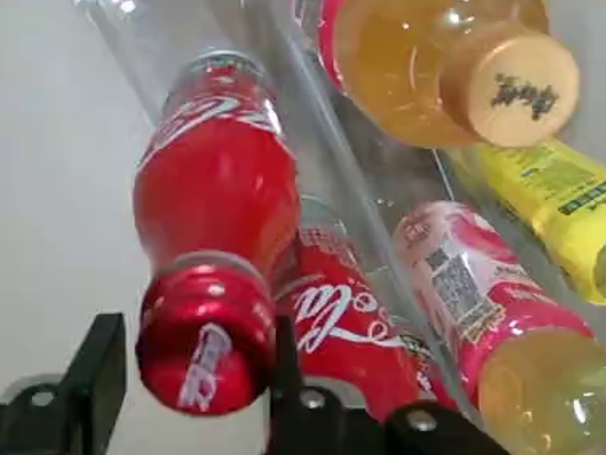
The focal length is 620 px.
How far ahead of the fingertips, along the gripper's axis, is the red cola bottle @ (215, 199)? About 1.5 cm.
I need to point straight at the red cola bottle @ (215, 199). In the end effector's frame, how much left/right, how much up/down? 0.5 cm right, then 3.5 cm up.
